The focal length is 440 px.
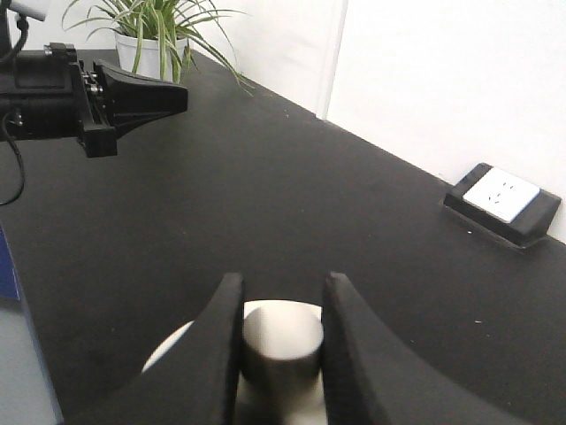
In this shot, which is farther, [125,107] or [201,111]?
[201,111]

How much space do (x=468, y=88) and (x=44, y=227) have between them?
725 mm

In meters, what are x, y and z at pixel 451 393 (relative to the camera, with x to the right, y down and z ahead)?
(0.025, 0.030, 0.067)

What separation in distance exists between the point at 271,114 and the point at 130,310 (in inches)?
27.68

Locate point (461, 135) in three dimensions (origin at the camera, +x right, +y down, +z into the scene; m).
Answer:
(0.331, -0.117, 0.823)

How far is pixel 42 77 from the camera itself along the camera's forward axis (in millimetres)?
310

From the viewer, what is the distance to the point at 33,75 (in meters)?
0.308

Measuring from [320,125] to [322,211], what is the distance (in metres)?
0.410

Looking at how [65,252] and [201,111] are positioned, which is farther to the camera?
[201,111]

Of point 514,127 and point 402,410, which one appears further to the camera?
point 514,127

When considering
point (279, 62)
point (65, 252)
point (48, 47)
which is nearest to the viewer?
point (48, 47)

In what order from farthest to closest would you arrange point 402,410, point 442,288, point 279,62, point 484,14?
point 279,62 > point 484,14 > point 442,288 > point 402,410

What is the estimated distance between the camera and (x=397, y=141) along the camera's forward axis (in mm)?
947

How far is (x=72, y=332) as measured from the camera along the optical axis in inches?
16.99

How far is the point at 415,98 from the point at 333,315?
2.818 feet

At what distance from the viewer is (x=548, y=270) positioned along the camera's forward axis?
638 millimetres

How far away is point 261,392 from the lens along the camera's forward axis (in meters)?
0.115

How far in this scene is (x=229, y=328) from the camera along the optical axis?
0.287ft

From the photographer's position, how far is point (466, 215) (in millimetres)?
746

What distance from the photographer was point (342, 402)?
0.296 feet

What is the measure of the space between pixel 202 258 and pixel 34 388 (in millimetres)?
969

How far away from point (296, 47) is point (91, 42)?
64.7 cm

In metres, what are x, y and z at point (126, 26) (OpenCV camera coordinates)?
(-0.391, -0.420, 1.061)
